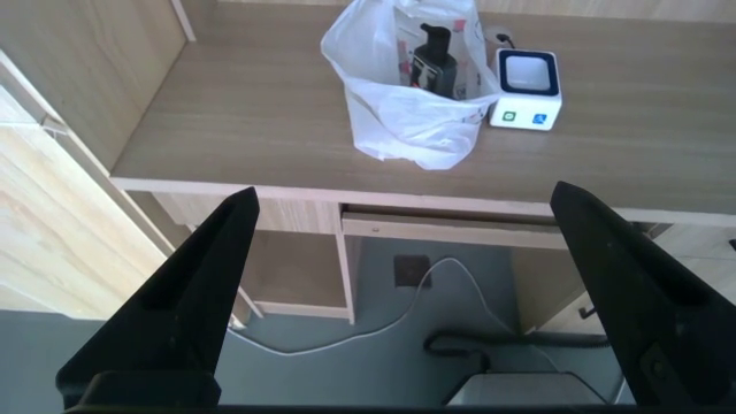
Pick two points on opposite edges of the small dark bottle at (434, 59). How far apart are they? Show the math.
Actual span ≈ 5.9 cm
Opposite edges: (414, 56), (457, 64)
Span in pixels = √((457 - 414)² + (64 - 56)²) = 44 px
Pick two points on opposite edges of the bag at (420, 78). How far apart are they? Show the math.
Actual span ≈ 20.7 cm
Opposite edges: (347, 100), (486, 60)
Span in pixels = √((486 - 347)² + (100 - 60)²) = 145 px
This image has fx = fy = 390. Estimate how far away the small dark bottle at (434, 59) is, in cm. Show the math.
Distance from the camera = focal length × actual span / span in pixels = 390 × 5.9 / 44 = 52.3 cm
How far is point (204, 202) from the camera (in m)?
0.569
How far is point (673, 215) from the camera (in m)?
0.494
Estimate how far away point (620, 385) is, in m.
1.026
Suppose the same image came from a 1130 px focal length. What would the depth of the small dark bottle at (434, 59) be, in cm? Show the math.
Distance from the camera = focal length × actual span / span in pixels = 1130 × 5.9 / 44 = 151.5 cm
